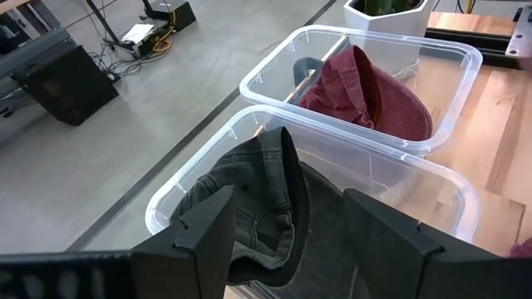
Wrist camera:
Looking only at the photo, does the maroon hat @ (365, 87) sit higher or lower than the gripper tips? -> higher
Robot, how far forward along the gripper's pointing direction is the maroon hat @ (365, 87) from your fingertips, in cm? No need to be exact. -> ~29 cm
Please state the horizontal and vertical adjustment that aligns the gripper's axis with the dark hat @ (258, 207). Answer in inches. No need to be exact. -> left by 1 in, down by 5 in
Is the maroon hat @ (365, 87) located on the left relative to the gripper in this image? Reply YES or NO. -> NO
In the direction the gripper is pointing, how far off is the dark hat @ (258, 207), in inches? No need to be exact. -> ~7 in
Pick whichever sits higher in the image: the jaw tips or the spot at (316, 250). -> the jaw tips
